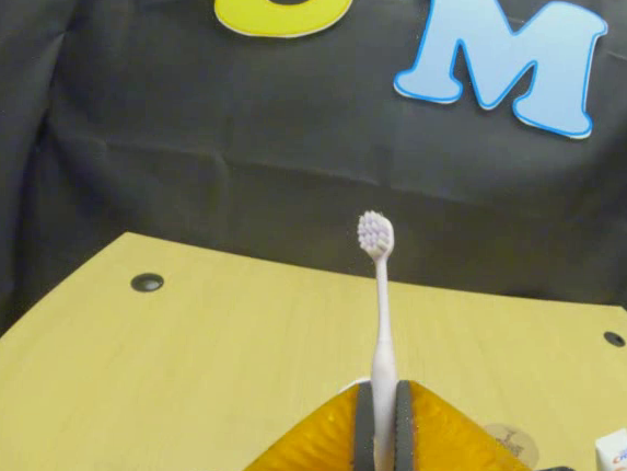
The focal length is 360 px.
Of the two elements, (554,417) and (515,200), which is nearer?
(554,417)

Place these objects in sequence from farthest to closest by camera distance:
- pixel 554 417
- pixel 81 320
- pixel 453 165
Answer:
pixel 453 165
pixel 81 320
pixel 554 417

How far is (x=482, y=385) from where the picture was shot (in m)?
0.404

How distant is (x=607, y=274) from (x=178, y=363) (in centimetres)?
86.3

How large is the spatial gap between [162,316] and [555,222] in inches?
28.87

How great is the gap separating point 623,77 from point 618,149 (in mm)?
170

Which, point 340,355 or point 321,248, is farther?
point 321,248

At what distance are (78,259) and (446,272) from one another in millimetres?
947

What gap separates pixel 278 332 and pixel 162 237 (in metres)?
0.402

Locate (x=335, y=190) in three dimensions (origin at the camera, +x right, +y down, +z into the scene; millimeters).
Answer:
(38, -93, 625)

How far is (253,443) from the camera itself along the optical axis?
0.309m

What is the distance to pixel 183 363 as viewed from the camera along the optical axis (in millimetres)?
419

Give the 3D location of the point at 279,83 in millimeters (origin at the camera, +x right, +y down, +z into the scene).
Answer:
(-69, -299, 561)

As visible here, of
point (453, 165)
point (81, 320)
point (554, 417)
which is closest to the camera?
point (554, 417)

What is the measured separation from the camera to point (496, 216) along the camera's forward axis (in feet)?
1.931

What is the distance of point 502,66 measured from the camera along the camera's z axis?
1.543 feet

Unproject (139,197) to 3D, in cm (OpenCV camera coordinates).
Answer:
(-39.1, -9.4, 70.8)

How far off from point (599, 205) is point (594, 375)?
1.239 feet

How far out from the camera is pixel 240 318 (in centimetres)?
53.0

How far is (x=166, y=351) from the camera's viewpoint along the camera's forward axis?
43.3 cm

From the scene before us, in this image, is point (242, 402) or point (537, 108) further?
point (537, 108)

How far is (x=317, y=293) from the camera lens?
2.062 feet

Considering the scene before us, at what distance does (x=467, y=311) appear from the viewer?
1.951 ft
